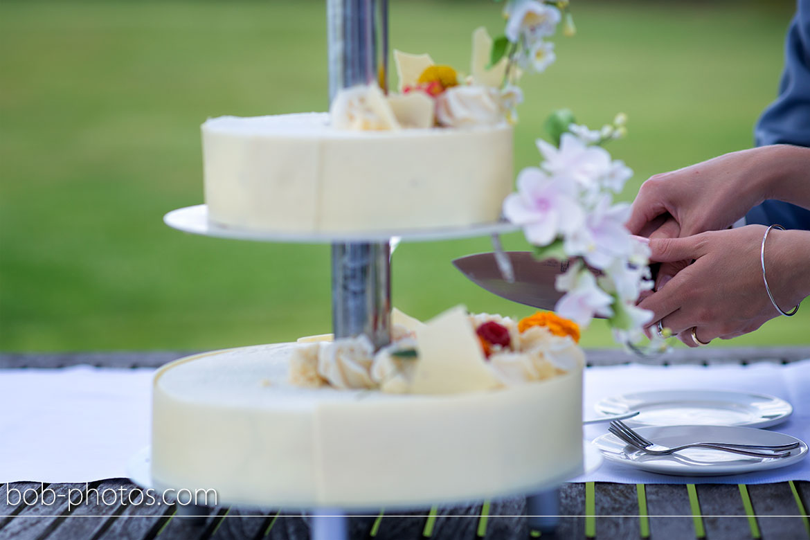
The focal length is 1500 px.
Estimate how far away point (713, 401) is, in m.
1.379
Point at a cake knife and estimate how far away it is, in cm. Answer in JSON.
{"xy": [524, 276], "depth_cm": 126.9}
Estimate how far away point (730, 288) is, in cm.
132.3
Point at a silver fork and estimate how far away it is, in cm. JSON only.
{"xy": [732, 444], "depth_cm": 121.1}
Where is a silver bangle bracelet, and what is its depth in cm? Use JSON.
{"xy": [766, 278], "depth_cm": 131.7}
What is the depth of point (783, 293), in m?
1.335
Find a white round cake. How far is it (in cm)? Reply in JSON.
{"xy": [352, 437], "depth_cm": 99.4}
